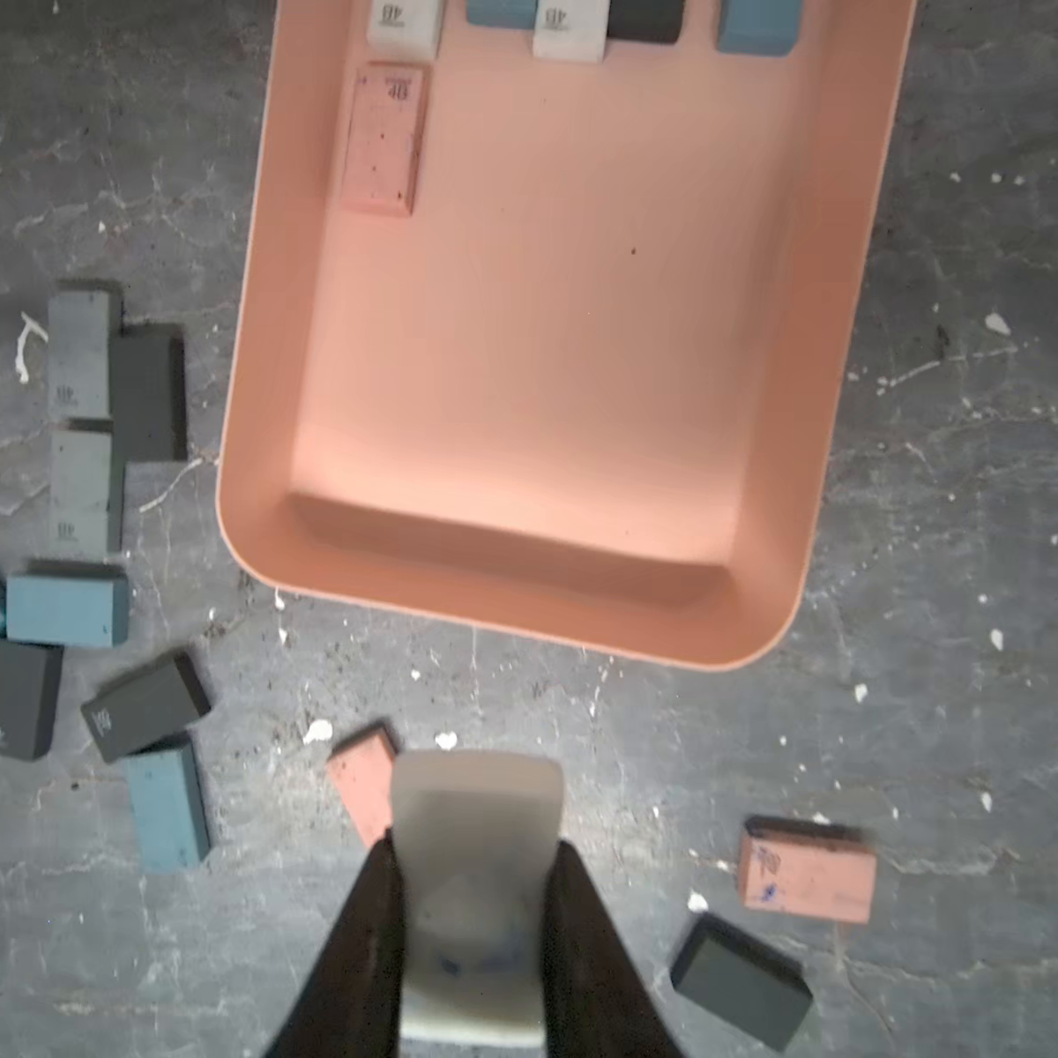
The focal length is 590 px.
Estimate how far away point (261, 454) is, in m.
0.209
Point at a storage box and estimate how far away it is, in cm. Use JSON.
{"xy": [562, 367], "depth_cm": 22.2}
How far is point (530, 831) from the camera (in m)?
0.086
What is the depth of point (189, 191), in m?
0.231
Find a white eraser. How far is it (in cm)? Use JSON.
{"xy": [477, 792], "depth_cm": 8.6}
